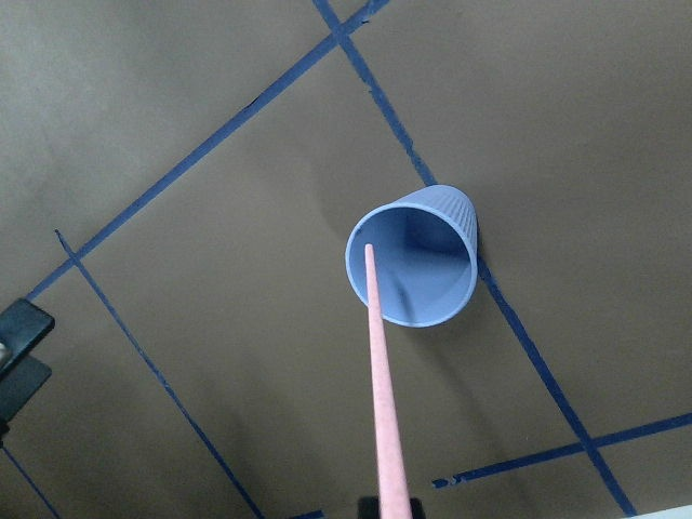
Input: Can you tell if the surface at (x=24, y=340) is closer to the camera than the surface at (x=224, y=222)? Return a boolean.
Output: True
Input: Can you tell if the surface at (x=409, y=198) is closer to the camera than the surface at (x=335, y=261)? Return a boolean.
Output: True
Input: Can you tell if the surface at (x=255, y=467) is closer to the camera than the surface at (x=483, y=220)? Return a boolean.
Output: False
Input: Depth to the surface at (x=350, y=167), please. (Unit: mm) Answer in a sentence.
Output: The scene depth at the surface at (x=350, y=167) is 414 millimetres.
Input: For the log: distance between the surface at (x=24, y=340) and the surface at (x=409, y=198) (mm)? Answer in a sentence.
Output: The estimated distance from the surface at (x=409, y=198) to the surface at (x=24, y=340) is 238 millimetres.
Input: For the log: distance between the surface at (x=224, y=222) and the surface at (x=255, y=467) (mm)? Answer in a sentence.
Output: The real-world distance between the surface at (x=224, y=222) and the surface at (x=255, y=467) is approximately 300 millimetres.
